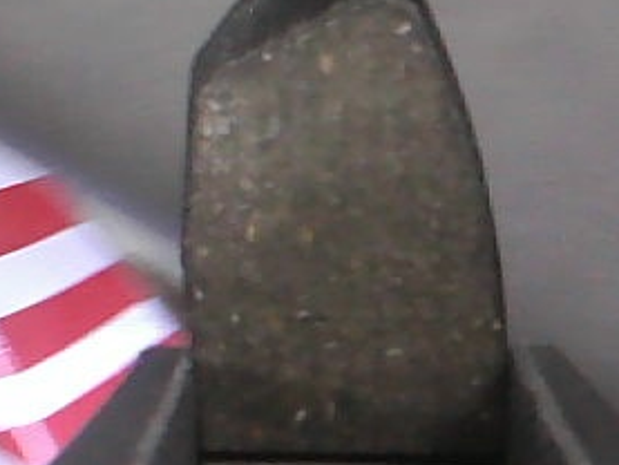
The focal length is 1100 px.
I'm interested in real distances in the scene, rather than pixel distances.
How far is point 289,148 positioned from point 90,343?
2.956 ft

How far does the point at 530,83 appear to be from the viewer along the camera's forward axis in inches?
16.78

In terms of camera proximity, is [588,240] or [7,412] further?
[7,412]

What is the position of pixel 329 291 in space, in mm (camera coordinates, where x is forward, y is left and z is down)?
(112, -2, 6)

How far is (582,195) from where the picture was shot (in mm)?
392

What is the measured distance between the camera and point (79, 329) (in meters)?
0.975

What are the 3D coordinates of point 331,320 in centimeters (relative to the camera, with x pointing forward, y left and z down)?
(11.3, -0.2, 0.9)

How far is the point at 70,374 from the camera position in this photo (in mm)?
1003

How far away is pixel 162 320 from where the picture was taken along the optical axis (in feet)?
3.187

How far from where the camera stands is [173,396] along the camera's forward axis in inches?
4.15

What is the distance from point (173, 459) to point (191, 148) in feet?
0.100

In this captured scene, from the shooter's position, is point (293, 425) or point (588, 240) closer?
point (293, 425)

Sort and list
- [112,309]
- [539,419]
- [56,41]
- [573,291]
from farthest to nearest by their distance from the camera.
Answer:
[112,309] → [56,41] → [573,291] → [539,419]

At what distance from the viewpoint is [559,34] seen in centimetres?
43.8

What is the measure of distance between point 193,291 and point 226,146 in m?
0.015

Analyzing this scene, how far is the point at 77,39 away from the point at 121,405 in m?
0.411

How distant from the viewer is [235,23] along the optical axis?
11.5 cm

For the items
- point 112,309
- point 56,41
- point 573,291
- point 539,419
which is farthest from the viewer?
point 112,309

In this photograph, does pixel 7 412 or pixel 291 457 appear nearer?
pixel 291 457

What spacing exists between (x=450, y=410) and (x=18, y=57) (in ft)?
1.374

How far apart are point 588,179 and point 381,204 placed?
30.0cm

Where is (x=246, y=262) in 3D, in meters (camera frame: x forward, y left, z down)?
(0.112, 0.006, 0.003)

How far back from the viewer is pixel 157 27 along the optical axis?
481 millimetres
